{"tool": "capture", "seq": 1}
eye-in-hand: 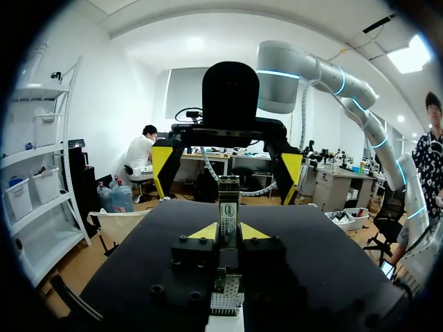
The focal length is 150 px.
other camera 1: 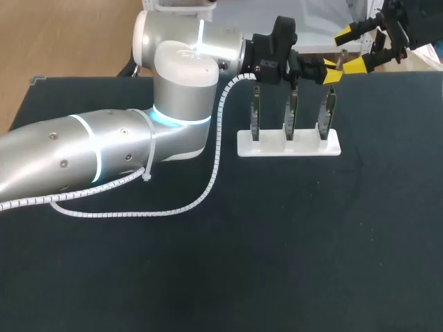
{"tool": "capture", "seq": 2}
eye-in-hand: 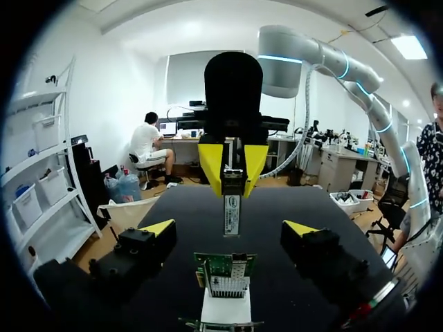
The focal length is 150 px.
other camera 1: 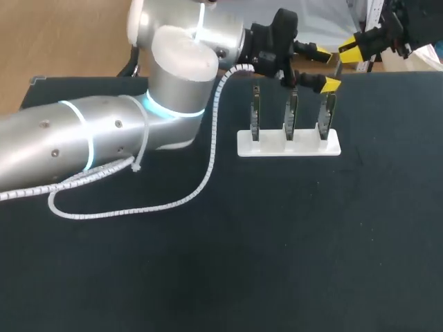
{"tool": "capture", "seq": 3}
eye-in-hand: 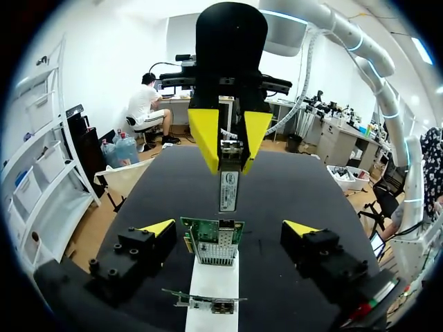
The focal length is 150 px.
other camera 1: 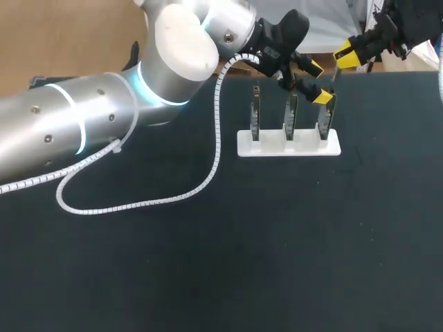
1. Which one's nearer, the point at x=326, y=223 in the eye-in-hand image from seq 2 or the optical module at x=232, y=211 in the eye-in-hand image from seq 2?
Should be the optical module at x=232, y=211 in the eye-in-hand image from seq 2.
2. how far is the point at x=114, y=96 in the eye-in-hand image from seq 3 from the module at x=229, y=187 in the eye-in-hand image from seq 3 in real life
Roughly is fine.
They're about 2.6 metres apart.
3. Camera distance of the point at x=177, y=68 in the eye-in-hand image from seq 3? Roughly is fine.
It's roughly 2.3 metres from the lens.
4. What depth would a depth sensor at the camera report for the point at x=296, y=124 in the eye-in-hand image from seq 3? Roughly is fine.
I'd estimate 2.3 metres.
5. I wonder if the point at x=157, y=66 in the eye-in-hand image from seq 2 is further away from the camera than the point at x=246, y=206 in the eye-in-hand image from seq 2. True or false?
True
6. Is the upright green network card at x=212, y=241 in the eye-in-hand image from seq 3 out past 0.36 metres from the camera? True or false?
False
